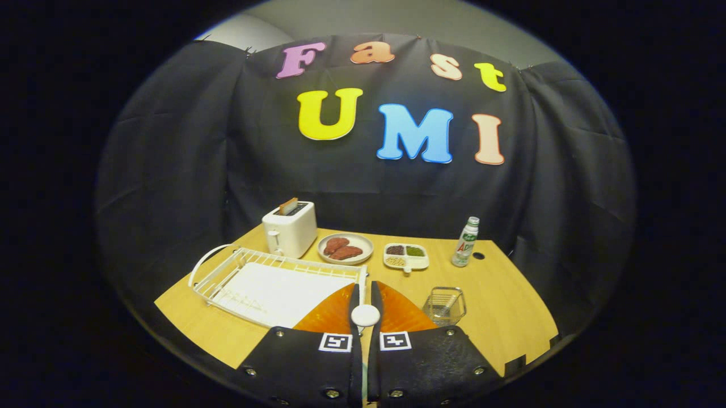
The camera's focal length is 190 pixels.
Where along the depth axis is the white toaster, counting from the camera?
50.7 cm

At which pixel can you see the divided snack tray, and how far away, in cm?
(405, 256), 59.5 cm

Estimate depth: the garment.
I can't spot any garment.

